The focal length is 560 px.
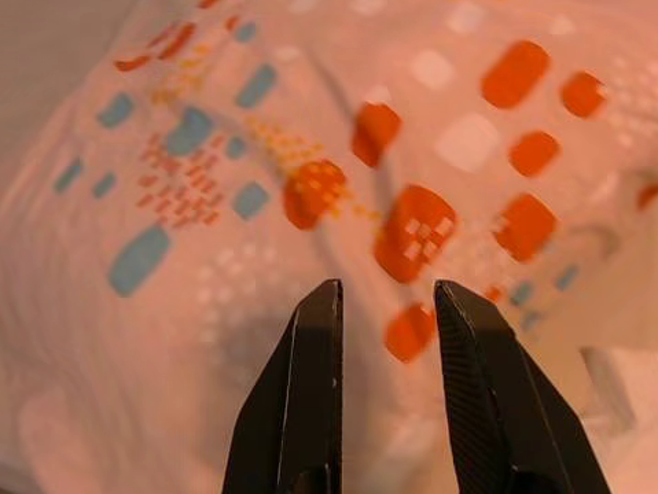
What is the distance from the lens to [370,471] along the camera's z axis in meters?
0.247

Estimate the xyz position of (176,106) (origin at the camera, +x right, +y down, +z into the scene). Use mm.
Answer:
(-86, -79, 315)

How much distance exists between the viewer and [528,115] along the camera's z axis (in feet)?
0.837

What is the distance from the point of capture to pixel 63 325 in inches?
11.65

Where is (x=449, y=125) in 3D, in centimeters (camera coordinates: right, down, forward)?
(5.6, -5.7, 25.8)

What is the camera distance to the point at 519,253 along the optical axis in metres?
0.252

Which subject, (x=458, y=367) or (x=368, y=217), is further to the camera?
(x=368, y=217)

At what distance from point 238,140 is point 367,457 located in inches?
6.47

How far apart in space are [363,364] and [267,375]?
165 mm

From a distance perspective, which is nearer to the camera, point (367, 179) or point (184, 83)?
point (367, 179)

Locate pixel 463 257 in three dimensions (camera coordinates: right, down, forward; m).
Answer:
(0.060, 0.004, 0.249)

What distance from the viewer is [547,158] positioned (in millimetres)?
253

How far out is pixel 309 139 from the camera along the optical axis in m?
0.274

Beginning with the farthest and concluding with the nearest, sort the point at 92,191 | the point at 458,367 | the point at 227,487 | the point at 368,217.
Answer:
1. the point at 92,191
2. the point at 368,217
3. the point at 458,367
4. the point at 227,487

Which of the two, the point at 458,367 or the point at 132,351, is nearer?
the point at 458,367

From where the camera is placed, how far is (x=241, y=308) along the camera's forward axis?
0.861ft

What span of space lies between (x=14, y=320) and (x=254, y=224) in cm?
16.3

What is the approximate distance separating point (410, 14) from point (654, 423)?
0.267 meters

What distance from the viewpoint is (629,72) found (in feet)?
0.846

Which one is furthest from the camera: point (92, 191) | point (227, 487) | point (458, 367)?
point (92, 191)

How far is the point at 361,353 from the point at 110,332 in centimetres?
12.5

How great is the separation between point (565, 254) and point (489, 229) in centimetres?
3.9

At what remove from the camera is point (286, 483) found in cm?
6.8
